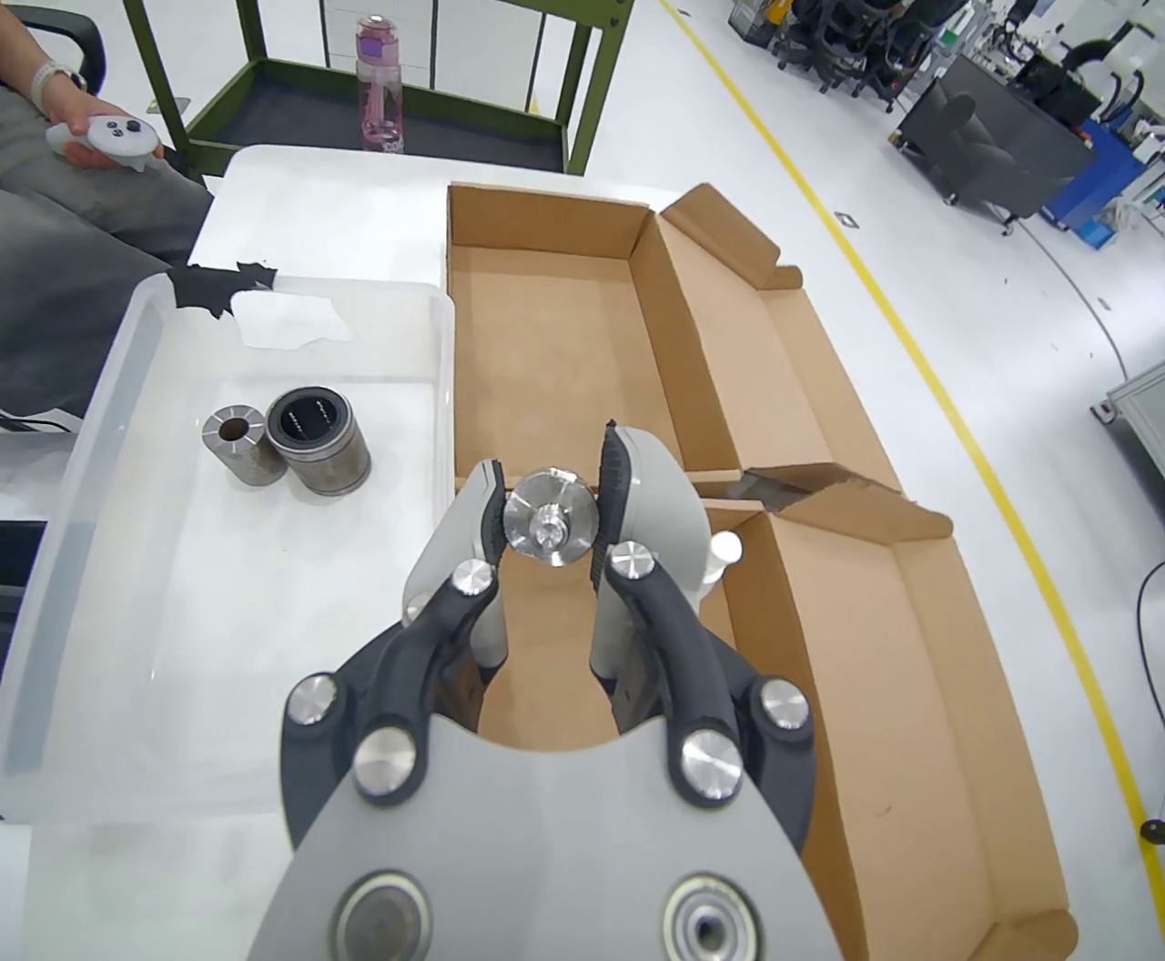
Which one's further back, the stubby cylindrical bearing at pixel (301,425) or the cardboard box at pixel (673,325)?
The cardboard box.

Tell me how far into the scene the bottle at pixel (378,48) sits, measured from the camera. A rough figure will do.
0.66 meters.

